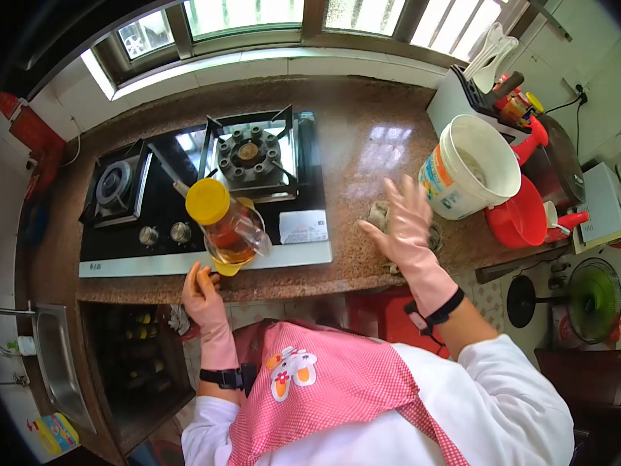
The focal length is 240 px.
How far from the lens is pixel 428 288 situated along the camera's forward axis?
1.076 feet

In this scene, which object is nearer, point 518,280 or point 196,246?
point 196,246

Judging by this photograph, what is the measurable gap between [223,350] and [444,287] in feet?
1.24

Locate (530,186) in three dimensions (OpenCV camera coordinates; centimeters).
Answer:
(67.5, -15.6, 48.4)

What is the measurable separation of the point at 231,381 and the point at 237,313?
89.4 centimetres

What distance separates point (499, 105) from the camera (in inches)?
16.17

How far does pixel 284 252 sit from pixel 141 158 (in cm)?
45.6

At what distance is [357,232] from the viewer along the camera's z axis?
51.1 cm

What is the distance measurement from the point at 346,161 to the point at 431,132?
1.026 feet

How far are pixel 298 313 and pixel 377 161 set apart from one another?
0.90 meters

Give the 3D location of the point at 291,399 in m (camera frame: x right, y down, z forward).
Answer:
(-0.022, 0.167, 0.196)

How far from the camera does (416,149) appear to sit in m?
0.59

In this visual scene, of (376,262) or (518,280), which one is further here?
(518,280)

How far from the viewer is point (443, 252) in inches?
20.13

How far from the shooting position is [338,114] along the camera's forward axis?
59.7cm

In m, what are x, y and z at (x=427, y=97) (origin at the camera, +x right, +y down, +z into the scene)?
(0.358, -0.433, 0.589)

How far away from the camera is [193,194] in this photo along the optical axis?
10.71 inches

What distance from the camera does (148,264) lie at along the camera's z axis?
1.481ft

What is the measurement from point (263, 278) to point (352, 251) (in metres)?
0.20

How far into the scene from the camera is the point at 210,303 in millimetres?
371
